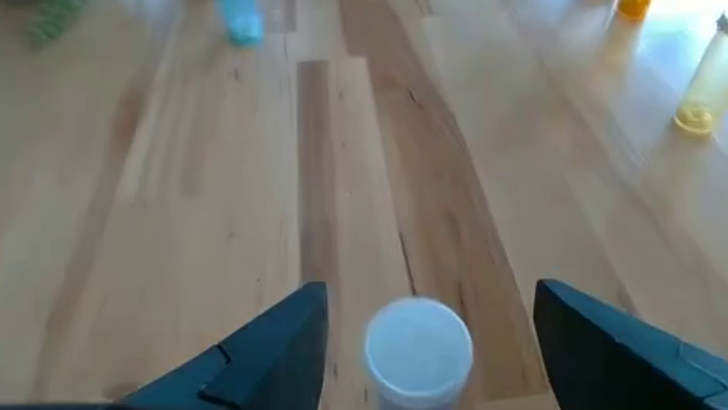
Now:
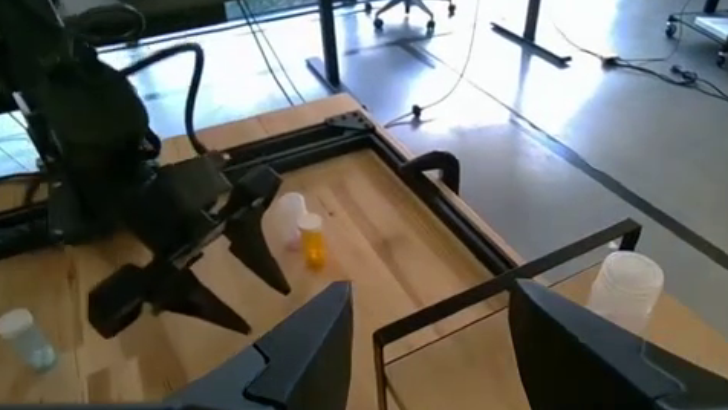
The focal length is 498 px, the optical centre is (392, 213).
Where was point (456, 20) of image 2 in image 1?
out of view
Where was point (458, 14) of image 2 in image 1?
out of view
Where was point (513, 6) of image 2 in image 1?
out of view
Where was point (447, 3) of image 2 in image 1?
out of view
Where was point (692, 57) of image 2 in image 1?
out of view
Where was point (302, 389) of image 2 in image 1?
on the gripper
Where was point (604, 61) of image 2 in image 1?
out of view
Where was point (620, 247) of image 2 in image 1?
out of view
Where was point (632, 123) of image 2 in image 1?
out of view
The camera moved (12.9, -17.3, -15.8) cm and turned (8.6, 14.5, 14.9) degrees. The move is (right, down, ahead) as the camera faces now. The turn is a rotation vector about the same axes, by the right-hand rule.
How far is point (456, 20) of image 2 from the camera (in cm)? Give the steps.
Match in image 1: out of view, so can't triangulate
Estimated depth ≈ 361.6 cm
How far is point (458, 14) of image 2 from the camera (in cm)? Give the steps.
Match in image 1: out of view, so can't triangulate
Estimated depth ≈ 370.9 cm
